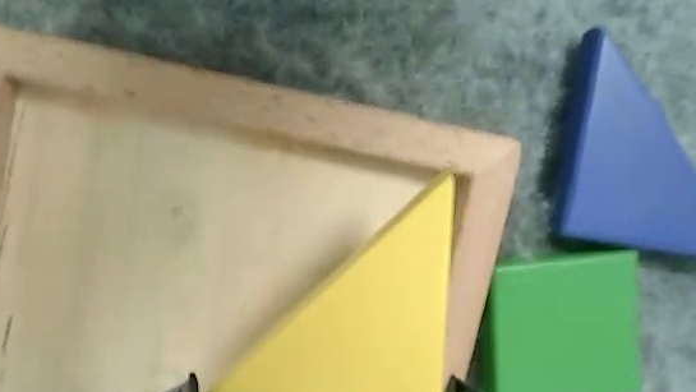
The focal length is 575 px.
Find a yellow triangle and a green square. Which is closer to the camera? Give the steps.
Yellow triangle: pixel (377, 323), depth: about 10.3 cm
Green square: pixel (562, 329), depth: about 14.1 cm
Compare the depths: 10.3 < 14.1
Closer to the camera: yellow triangle
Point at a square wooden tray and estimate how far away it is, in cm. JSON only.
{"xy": [238, 97], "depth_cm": 12.5}
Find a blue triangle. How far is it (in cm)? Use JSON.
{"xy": [626, 169], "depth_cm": 13.2}
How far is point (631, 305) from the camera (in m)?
0.141
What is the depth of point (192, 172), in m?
0.130
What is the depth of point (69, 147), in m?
0.127
